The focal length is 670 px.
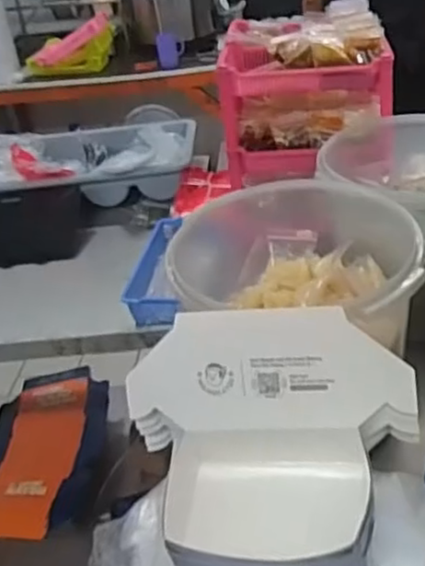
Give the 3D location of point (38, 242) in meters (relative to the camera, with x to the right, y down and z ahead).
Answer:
(-0.332, -0.081, 1.318)

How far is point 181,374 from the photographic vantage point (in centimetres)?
68.9

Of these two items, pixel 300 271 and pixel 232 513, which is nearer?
pixel 232 513

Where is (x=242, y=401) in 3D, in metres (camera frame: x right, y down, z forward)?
(0.031, 0.117, 0.682)

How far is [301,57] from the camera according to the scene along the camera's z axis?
42.81 inches

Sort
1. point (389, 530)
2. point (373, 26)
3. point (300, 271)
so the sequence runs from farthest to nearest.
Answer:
1. point (373, 26)
2. point (300, 271)
3. point (389, 530)

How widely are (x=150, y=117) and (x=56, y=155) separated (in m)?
0.224

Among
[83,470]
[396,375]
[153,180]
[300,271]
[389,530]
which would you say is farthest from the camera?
[83,470]

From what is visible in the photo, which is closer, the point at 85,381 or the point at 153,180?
the point at 153,180

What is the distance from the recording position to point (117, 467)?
1.621 meters

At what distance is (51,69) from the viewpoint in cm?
234.1

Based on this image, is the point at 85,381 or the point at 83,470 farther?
the point at 85,381

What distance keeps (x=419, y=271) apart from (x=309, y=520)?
284 millimetres

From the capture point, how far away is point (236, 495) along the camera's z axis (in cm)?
71.7

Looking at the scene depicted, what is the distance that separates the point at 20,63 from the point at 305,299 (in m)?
1.915

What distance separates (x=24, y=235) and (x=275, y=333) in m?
0.793

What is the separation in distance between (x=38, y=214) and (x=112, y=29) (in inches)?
49.74

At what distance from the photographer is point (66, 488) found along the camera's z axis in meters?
1.533

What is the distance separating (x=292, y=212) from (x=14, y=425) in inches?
32.19

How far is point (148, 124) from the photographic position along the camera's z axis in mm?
1506

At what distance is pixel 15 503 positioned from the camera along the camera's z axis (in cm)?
150.5

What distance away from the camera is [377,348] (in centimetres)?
63.1

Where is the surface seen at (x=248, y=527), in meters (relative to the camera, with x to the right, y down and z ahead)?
(0.039, 0.250, 0.719)
